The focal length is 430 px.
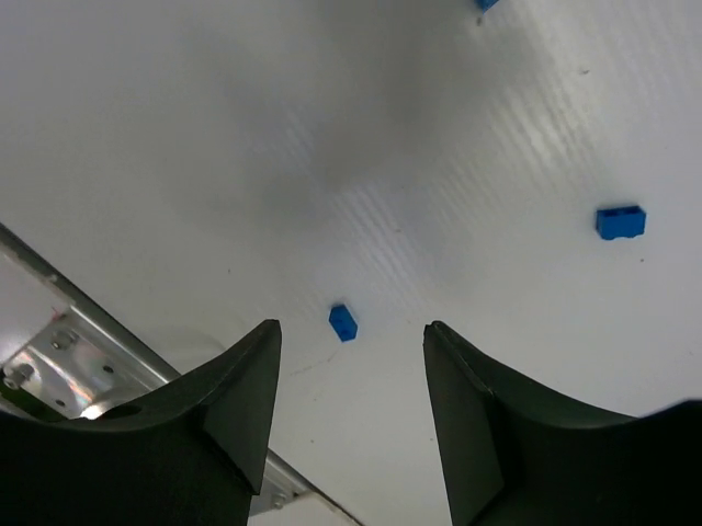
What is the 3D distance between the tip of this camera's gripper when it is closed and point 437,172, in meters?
0.075

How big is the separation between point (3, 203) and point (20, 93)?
2.43 inches

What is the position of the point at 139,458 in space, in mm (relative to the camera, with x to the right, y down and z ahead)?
(-27, 24, 53)

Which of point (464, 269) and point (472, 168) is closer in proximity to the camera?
point (472, 168)

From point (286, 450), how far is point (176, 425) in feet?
0.822

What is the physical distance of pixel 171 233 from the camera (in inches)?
8.21

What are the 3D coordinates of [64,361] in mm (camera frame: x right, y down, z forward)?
(-165, 52, 238)

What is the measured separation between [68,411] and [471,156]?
0.257m

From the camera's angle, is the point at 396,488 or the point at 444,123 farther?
the point at 396,488

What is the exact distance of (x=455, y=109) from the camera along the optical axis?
0.161m

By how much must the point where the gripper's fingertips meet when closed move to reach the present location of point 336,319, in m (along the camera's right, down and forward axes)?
(-0.009, 0.004, 0.067)

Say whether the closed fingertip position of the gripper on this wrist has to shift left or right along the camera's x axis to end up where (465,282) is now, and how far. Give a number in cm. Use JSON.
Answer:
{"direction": "right", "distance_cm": 5.3}

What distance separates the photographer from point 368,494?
31.0 centimetres

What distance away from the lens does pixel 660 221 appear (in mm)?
175

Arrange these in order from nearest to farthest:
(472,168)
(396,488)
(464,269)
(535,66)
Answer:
(535,66) < (472,168) < (464,269) < (396,488)

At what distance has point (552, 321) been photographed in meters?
0.208

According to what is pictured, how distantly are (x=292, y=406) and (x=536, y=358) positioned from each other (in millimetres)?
146

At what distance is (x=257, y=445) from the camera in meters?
0.114

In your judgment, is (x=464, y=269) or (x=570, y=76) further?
(x=464, y=269)

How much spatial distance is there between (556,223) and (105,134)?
0.644 ft

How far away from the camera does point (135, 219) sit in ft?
0.678

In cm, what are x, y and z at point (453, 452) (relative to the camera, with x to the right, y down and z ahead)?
(2.3, 4.6, 10.6)

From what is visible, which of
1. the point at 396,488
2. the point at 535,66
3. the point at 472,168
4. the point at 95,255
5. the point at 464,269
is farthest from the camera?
the point at 396,488

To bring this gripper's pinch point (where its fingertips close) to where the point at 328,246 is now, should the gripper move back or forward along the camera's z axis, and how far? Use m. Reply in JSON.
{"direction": "forward", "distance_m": 0.052}

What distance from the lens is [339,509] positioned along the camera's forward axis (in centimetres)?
32.3

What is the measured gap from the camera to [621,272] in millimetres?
189

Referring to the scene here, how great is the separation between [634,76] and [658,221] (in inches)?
2.41
